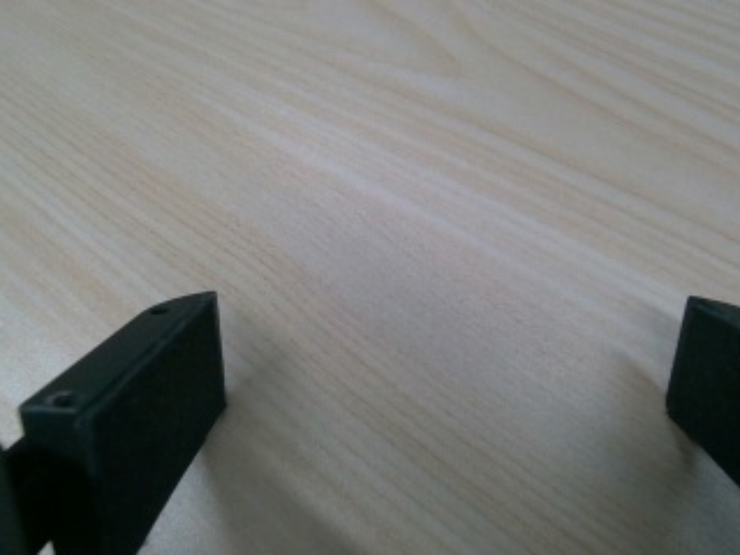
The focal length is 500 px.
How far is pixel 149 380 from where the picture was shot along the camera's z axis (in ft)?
0.212

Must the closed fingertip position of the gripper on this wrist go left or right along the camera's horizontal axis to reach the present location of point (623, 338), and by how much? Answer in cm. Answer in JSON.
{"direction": "right", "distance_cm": 3.9}

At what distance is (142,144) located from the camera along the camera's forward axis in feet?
0.437

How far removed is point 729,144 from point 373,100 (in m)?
0.094

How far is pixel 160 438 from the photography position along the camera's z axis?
0.221ft

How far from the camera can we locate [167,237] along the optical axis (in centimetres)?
11.9

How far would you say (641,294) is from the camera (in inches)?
4.22

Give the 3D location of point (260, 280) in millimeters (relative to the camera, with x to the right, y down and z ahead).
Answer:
(-24, 1, 113)

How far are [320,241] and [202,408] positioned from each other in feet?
0.163

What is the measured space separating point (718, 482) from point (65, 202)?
0.503 feet

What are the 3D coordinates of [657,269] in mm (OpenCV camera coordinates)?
(65, -2, 110)

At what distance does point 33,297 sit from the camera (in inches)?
4.46

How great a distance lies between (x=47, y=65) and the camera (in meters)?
0.149

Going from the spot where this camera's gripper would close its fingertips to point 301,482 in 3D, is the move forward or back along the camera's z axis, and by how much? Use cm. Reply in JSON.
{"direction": "back", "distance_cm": 2.0}

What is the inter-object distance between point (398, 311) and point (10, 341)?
0.082 metres

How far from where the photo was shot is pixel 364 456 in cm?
9.4

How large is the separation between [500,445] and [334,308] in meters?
0.044

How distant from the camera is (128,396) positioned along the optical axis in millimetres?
60

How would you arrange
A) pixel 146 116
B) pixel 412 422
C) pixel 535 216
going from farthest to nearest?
pixel 146 116 > pixel 535 216 > pixel 412 422

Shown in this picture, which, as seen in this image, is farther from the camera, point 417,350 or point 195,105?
point 195,105

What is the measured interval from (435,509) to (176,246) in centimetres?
8.0

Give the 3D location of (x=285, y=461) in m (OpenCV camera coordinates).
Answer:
(-0.016, 0.034, 0.094)

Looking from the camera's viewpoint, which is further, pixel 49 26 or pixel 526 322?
pixel 49 26

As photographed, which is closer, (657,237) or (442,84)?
(657,237)

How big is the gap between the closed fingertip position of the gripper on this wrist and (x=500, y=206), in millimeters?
30

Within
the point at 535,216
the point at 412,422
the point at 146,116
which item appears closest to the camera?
the point at 412,422

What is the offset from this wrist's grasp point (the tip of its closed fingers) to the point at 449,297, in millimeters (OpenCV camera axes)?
(3, -2, -3)
